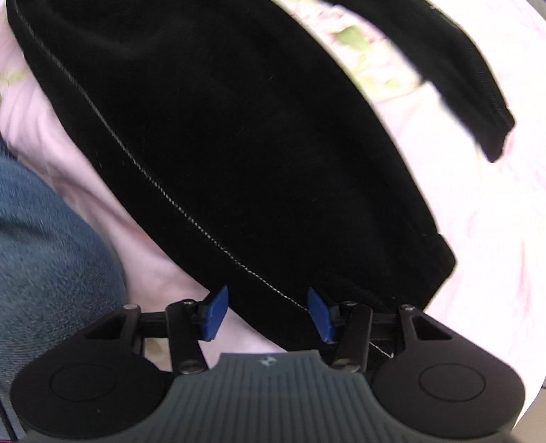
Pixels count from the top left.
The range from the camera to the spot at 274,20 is 16.0 centimeters.
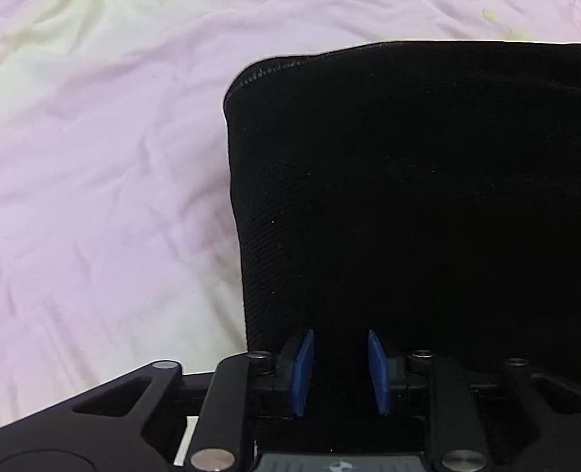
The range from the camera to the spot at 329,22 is 31.1 centimeters.
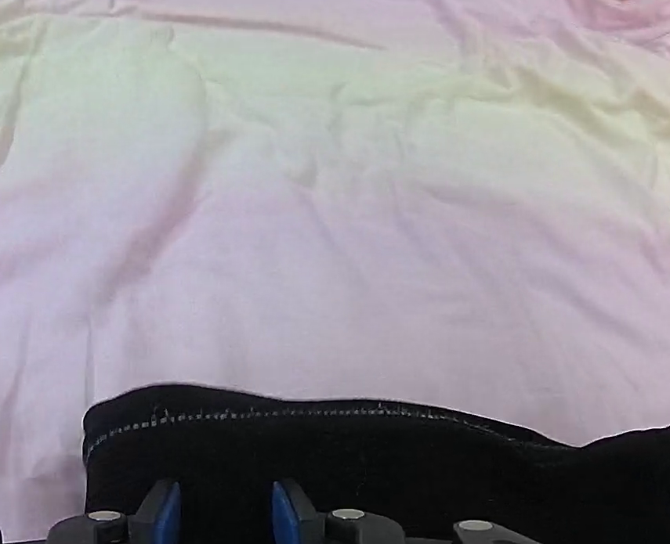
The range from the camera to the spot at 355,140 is 37.8 centimeters.
